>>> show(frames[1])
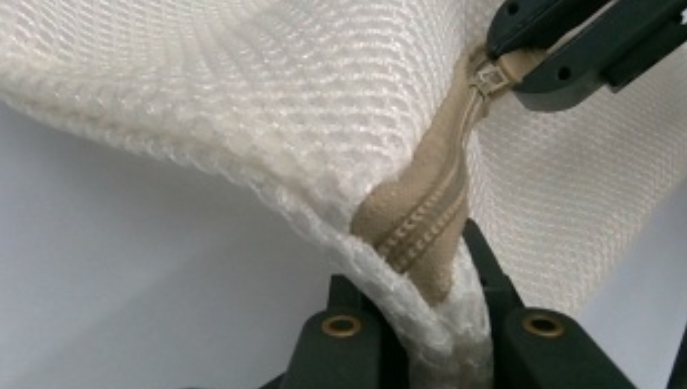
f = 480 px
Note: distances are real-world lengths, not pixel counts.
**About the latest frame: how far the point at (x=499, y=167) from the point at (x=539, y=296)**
approx. 1.8 in

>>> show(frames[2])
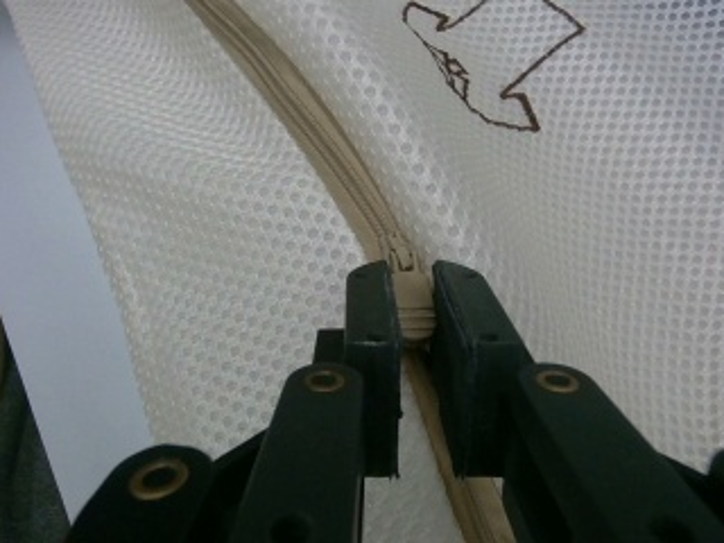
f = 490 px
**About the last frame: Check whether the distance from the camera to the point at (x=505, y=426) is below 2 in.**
no

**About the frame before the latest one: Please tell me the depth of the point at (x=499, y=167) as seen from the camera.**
approx. 6.4 in

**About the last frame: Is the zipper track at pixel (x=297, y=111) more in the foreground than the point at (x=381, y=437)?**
no

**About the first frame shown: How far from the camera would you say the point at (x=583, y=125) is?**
approx. 7.0 in

